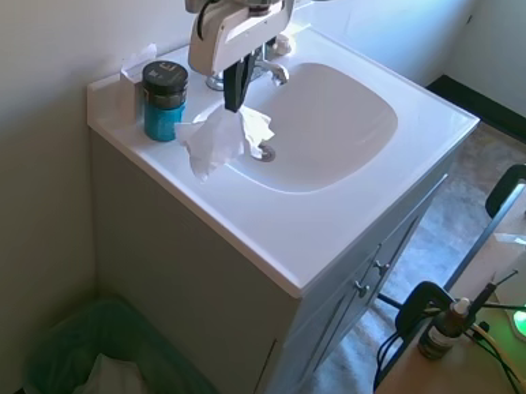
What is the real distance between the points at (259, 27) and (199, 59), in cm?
11.0
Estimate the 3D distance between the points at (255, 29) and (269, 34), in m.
0.05
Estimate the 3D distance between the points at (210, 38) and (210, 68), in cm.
3.7
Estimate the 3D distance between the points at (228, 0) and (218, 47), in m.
0.06
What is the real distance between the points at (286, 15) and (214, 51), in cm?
17.7
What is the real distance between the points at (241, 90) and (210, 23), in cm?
15.6
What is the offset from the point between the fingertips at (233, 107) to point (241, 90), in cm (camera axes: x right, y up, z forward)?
1.1, 2.0, -2.6
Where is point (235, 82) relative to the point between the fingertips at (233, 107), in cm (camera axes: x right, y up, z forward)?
0.1, 2.9, -4.5
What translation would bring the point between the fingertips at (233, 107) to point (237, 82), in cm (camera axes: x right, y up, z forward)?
0.5, 2.9, -4.8
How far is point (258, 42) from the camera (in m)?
0.72
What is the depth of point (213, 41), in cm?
62.6
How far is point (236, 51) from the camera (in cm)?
67.9
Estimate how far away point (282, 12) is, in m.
0.74
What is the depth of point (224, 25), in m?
0.63
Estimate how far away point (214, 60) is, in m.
0.64
